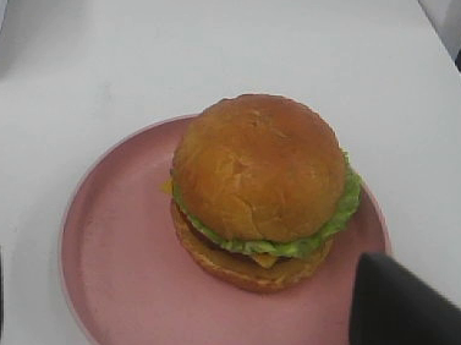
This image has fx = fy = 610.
[INFO] Up/down to aim the gripper at the round pink plate at pixel (x=118, y=290) (camera frame): Down
[INFO] sideways alignment to the round pink plate at pixel (x=118, y=290): 3.5 centimetres to the left
[INFO] tool tip to the round pink plate at pixel (x=118, y=290) along axis: 20.5 centimetres
[INFO] hand lateral shift for the burger at pixel (x=263, y=186): 4.4 centimetres to the right
[INFO] end effector to the burger at pixel (x=263, y=186) axial: 18.0 centimetres
